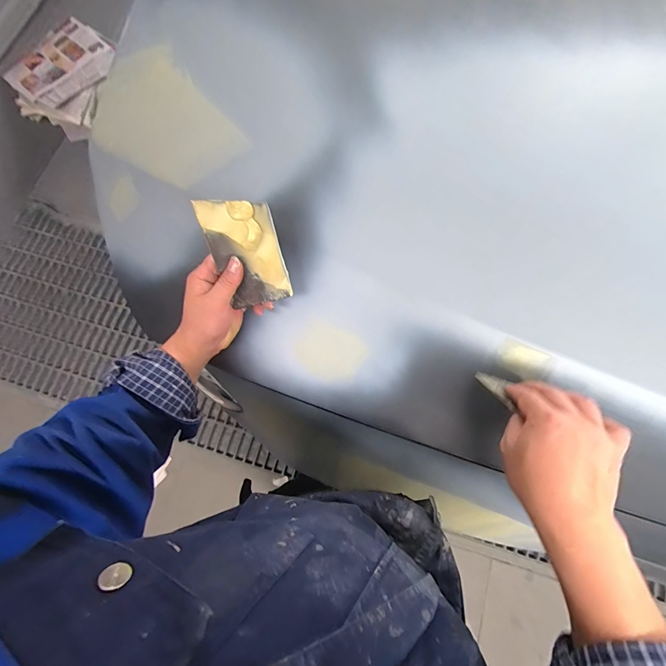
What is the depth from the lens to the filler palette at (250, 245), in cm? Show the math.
Edge pixels: (228, 200), (263, 304)
Real size parallel to the image plane ≈ 11.9 cm
Size in pixels = sqrt((263 - 228)^2 + (304 - 200)^2) = 110 px
Focal length ≈ 330 px
Depth = focal length * real size / size in pixels = 330 * 11.9 / 110 = 35.7 cm
